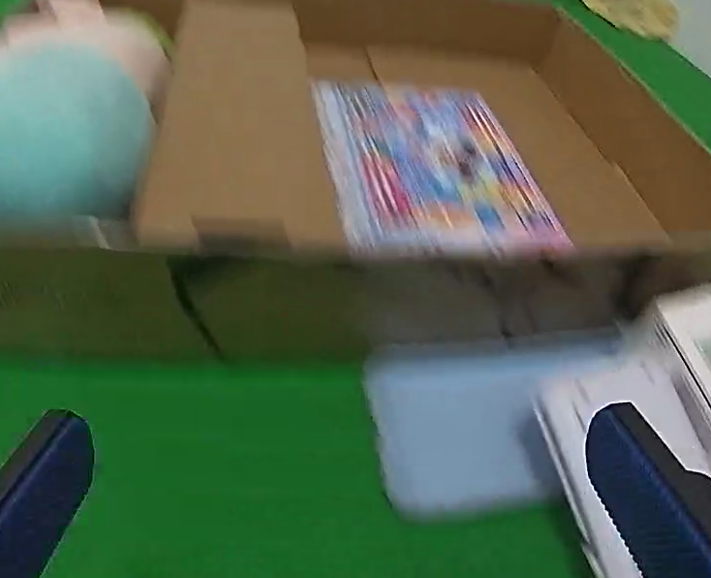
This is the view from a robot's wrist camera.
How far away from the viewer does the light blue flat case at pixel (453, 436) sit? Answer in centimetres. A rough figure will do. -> Approx. 24 cm
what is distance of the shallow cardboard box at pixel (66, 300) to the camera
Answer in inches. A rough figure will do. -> Approx. 8 in
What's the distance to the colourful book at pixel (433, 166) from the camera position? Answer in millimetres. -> Approx. 318 mm
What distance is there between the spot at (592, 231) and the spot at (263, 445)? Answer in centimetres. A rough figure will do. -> Approx. 25 cm
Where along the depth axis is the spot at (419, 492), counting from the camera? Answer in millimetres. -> Approx. 221 mm
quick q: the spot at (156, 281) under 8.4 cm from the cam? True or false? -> False
